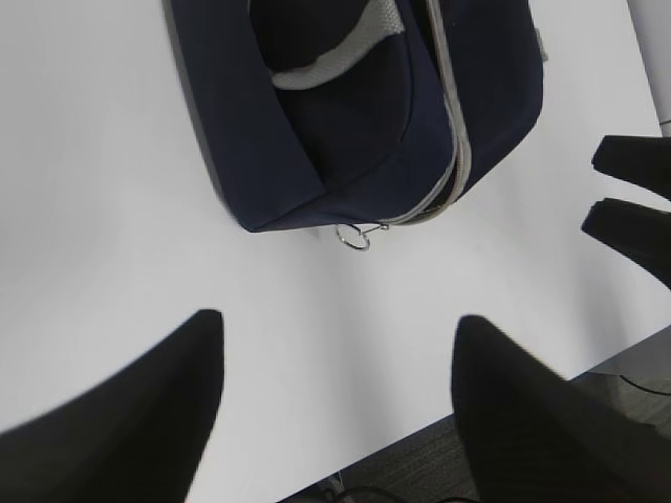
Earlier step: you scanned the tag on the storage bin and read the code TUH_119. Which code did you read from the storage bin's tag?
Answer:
The code you gave me to recall from the storage bin's tag is TUH_119.
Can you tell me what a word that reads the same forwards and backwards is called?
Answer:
A palindrome
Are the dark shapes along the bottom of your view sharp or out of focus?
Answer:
Out of focus
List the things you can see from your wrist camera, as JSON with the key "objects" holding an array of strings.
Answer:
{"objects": ["navy fabric item with a strap", "metal ring", "white tabletop", "black gripper fingers", "dark floor", "black cables"]}
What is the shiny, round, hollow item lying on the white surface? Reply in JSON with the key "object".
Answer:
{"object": "metal ring"}
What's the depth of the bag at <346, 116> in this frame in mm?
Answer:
261
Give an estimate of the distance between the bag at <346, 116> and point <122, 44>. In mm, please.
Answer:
216
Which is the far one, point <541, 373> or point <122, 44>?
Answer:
point <122, 44>
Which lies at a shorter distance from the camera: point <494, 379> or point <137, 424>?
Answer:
point <137, 424>
